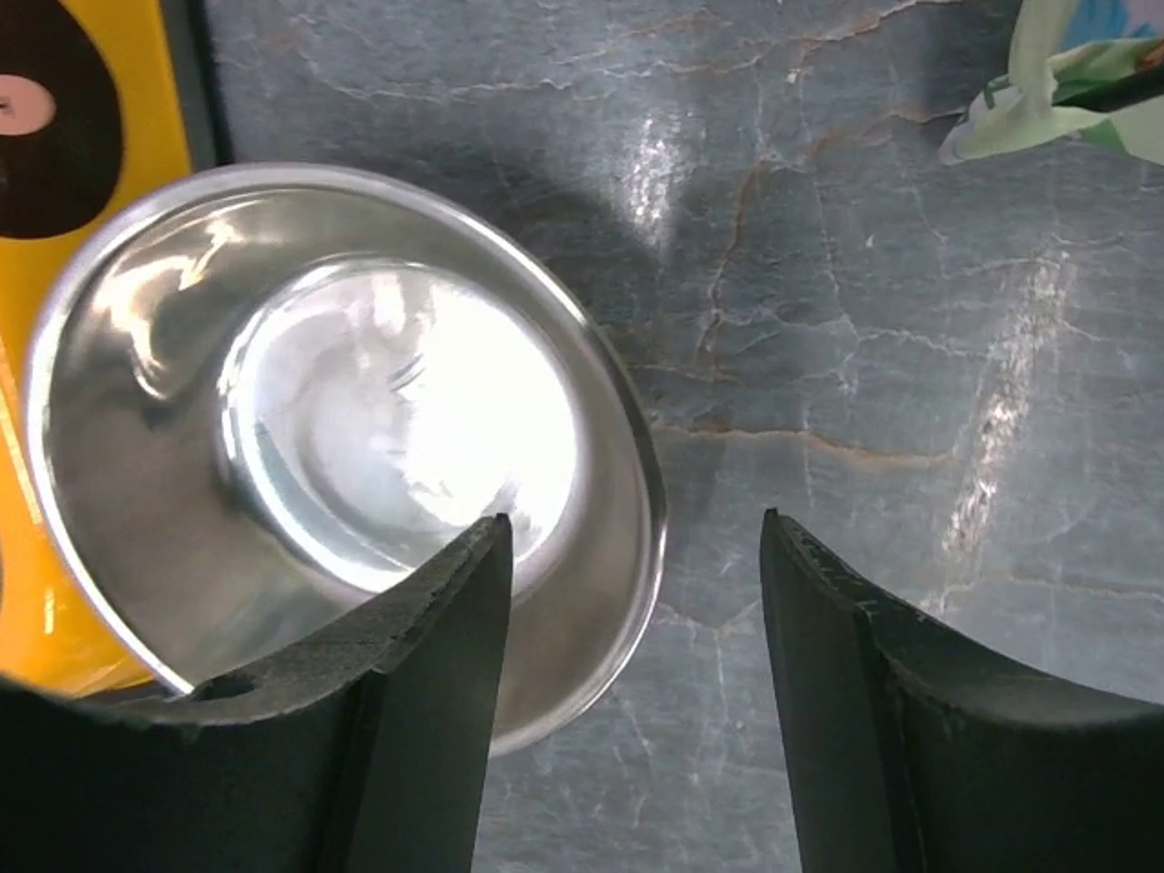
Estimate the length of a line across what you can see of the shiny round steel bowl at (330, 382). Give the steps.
True size ≈ 13.2 cm
Edge pixels: (28, 385), (663, 506)
Size in the image = √((663 − 28)² + (506 − 385)²) = 646 px
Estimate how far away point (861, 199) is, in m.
0.163
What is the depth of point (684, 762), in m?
0.229
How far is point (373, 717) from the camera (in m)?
0.072
